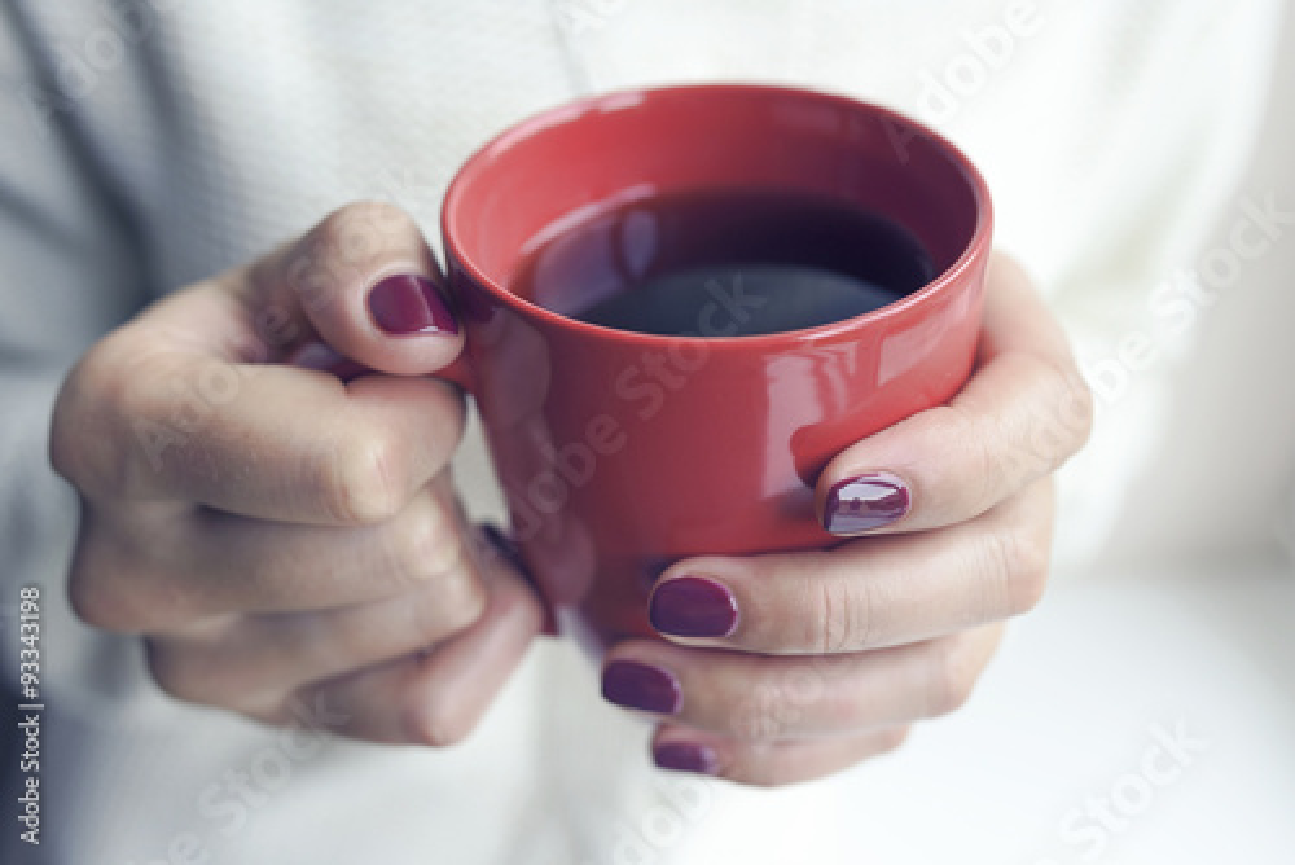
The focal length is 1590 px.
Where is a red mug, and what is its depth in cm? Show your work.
Location: (692, 402)
Endpoints: (516, 537), (905, 117)
Size in the image = √((905 − 516)² + (537 − 117)²) = 572 px
True size ≈ 8.7 cm
Depth = focal length × true size ÷ size in the image = 1590 × 8.7 ÷ 572 = 24.2 cm
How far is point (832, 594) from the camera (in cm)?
25.3
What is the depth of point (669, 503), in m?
0.24
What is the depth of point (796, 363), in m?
0.22
